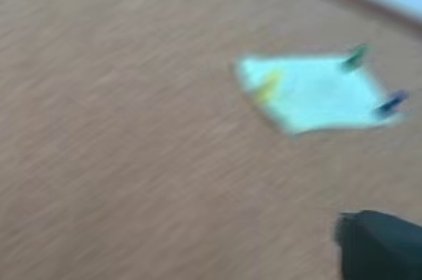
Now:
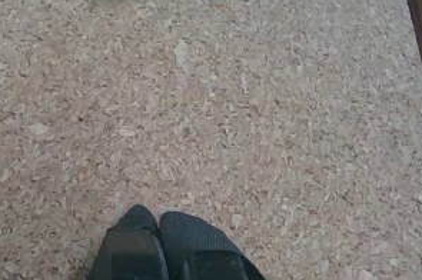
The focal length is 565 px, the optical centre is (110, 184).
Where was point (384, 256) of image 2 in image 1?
out of view
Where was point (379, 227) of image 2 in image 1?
out of view
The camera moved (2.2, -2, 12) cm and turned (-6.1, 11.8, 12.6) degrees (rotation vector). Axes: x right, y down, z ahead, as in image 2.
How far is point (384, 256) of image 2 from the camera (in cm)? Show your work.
In image 1: out of view, so can't triangulate
Estimated depth ≈ 11.6 cm
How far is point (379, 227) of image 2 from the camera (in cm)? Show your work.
In image 1: out of view, so can't triangulate
Estimated depth ≈ 12.0 cm
